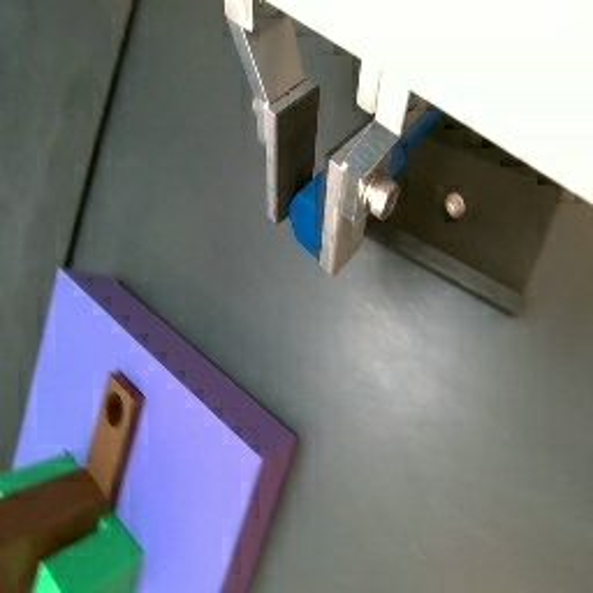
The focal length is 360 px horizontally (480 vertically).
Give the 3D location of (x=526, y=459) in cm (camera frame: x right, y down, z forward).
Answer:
(13.4, 6.8, 20.3)

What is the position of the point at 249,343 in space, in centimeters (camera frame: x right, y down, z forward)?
(-3.2, 2.7, 28.9)

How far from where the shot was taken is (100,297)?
0.305 m

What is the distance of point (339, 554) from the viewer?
0.249m

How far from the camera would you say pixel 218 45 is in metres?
0.316

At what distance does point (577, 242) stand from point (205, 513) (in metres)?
0.252

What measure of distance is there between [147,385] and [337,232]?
0.192m

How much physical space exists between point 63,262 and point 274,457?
11.92 inches

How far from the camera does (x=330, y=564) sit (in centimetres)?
25.2

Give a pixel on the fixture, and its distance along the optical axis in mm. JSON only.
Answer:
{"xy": [476, 214], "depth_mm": 213}

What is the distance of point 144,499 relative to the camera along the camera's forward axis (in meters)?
0.261

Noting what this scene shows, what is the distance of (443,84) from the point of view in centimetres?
7.0

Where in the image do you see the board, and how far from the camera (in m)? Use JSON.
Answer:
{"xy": [158, 441], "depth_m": 0.257}

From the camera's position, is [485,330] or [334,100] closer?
[485,330]

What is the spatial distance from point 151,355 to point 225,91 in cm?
17.7

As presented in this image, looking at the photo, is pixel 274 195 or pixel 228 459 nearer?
pixel 274 195

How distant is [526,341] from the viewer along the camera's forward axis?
205mm

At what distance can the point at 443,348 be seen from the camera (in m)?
0.225
